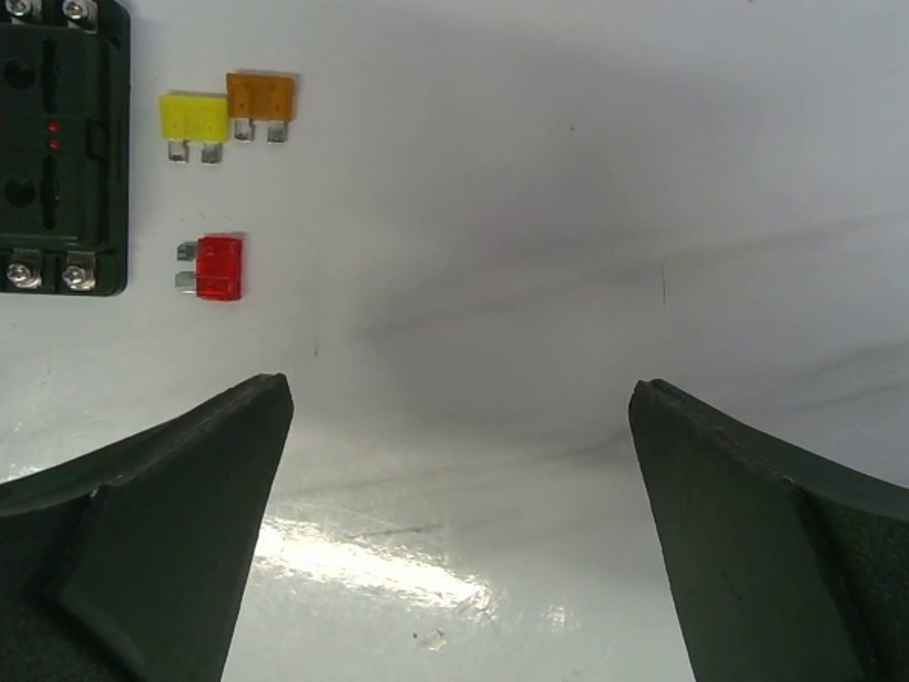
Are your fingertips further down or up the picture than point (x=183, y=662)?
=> up
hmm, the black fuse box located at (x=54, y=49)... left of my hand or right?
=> left
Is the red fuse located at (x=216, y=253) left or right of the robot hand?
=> left
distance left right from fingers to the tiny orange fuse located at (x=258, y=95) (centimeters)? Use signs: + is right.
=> -5.7
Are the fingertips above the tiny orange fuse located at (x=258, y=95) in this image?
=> no
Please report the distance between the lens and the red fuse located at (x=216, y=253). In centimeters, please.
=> 17.7
